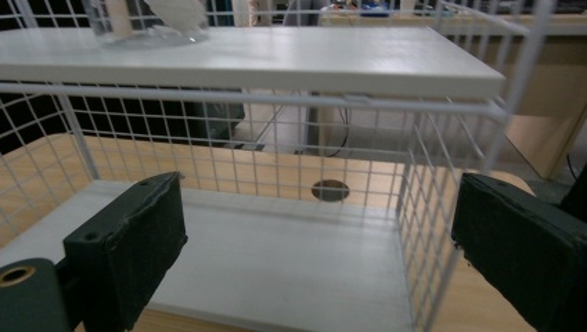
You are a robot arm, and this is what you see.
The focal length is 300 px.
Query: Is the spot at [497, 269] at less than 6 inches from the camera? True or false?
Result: True
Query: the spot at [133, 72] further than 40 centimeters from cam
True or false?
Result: False
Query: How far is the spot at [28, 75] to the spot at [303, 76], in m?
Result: About 0.172 meters
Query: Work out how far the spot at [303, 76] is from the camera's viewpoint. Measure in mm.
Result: About 160 millimeters
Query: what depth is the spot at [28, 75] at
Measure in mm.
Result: About 186 millimeters
